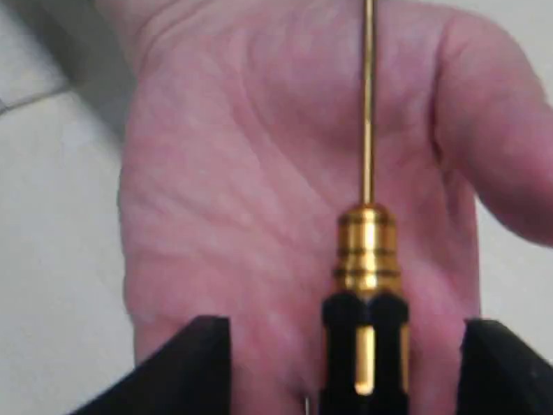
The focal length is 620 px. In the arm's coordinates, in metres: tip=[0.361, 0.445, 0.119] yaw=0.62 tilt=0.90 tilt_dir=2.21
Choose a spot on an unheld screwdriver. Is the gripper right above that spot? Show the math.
Unheld screwdriver: pixel (366, 249)
Spot straight below the gripper: (346, 363)
Error right in the picture ~ 0.003 m
Error up in the picture ~ 0.018 m
Picture right, in the arm's axes = (cos(yaw), sin(yaw)) = (cos(0.62), sin(0.62)) = (0.814, 0.581)
Picture up, in the arm's axes = (-sin(yaw), cos(yaw)) = (-0.581, 0.814)
Move = error right * picture right + error up * picture up = 0.003 * (0.814, 0.581) + 0.018 * (-0.581, 0.814) = (-0.008, 0.016) m
Target = tip + move = (0.361, 0.445) + (-0.008, 0.016) = (0.353, 0.461) m
Length of the move = sqrt((-0.008)**2 + 0.016**2) = 0.018 m
Lined up (within 0.02 m)? 0.018 < 0.02, so yes
